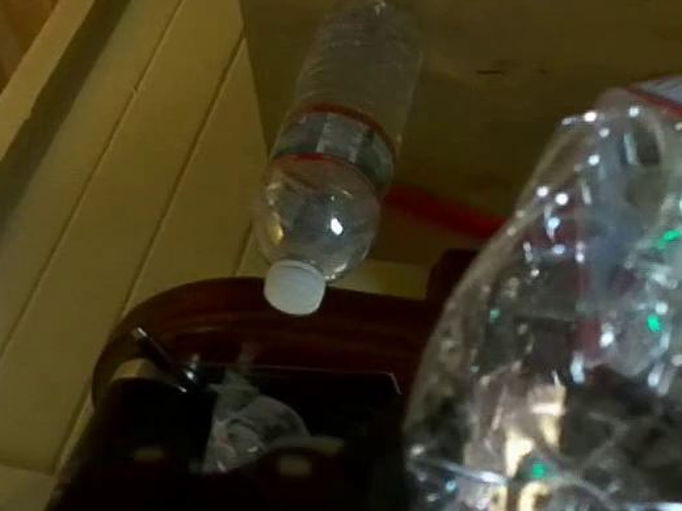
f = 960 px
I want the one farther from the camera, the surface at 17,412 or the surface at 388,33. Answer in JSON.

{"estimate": "surface at 17,412"}

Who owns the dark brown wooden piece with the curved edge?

The photo can't tell us who owns it.

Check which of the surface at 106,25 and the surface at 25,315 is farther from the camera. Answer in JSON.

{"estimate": "surface at 106,25"}

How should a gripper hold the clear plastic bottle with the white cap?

Grip it gently around the middle, because the thin plastic can crumple if squeezed hard.

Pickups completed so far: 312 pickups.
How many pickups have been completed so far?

So far, 312 pickups have been completed.

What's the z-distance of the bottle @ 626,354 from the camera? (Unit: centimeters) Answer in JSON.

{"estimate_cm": 14.1}

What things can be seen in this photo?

There is a clear bottle with a white cap, a large shiny clear plastic object, a curved dark brown wooden piece, some black items and a cream panelled surface.

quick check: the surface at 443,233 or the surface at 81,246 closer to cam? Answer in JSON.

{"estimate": "surface at 443,233"}

